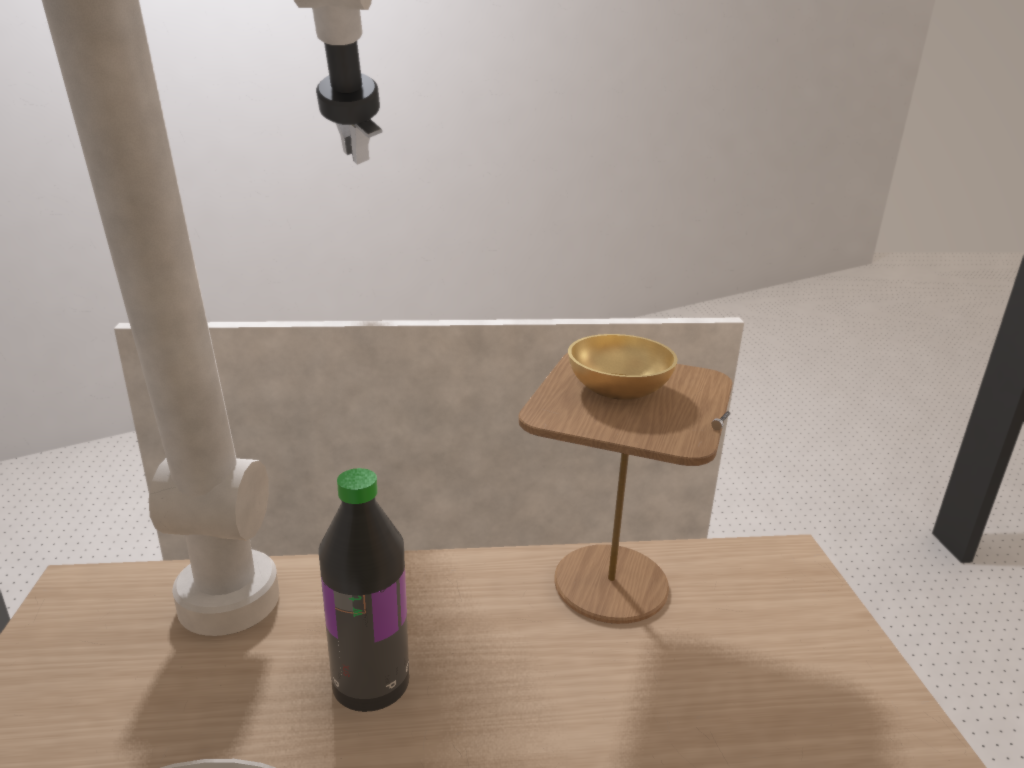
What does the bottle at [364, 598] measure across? 2.5 in
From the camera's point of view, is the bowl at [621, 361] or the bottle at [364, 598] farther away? The bowl
